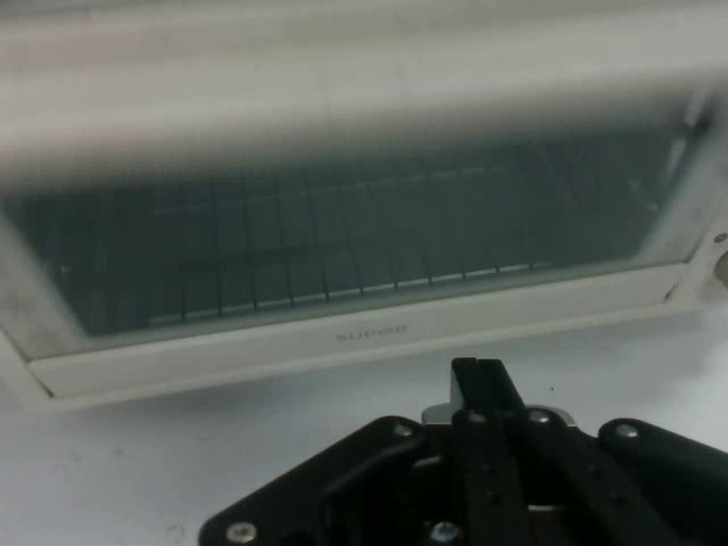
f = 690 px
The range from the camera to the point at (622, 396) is 46 centimetres.
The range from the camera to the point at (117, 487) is 42 centimetres.
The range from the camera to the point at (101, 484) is 42 centimetres.
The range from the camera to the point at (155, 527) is 41 centimetres.
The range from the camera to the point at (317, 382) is 47 centimetres.
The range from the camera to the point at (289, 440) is 44 centimetres.
